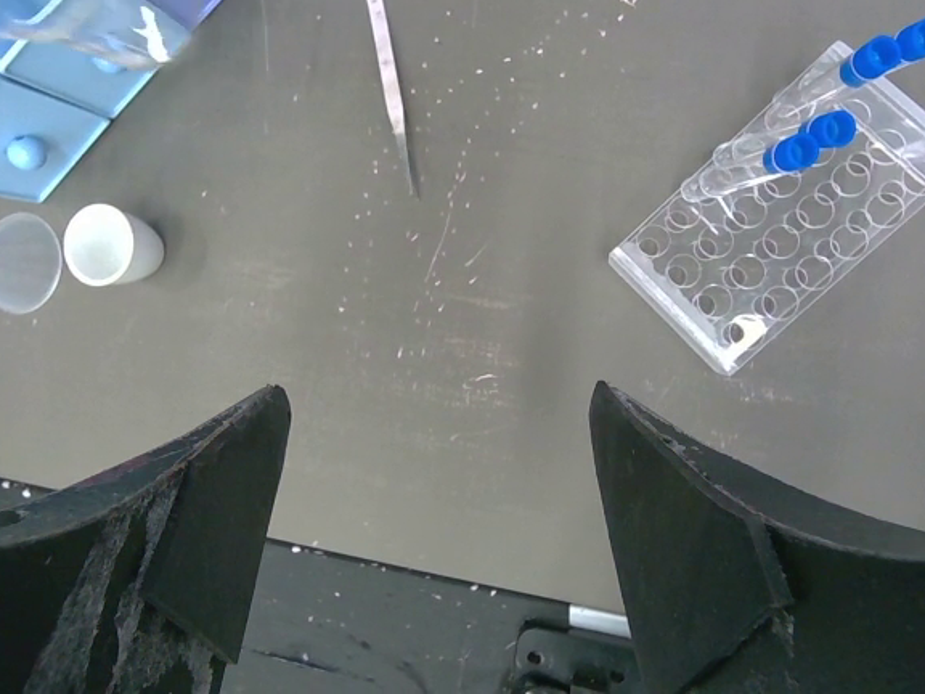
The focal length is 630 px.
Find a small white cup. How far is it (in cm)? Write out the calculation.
Position in the image: (113, 248)
Opposite edges: (113, 206), (113, 283)
Size in the image = 283 - 206 = 77 px
Actual size ≈ 4.3 cm
Distance = focal length · actual size / size in the image = 630 · 4.3 / 77 = 35.2 cm
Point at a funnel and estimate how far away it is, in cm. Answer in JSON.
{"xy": [10, 259], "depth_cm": 40.2}
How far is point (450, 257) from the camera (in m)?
0.338
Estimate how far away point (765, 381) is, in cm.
30.1
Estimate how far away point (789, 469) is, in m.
0.298
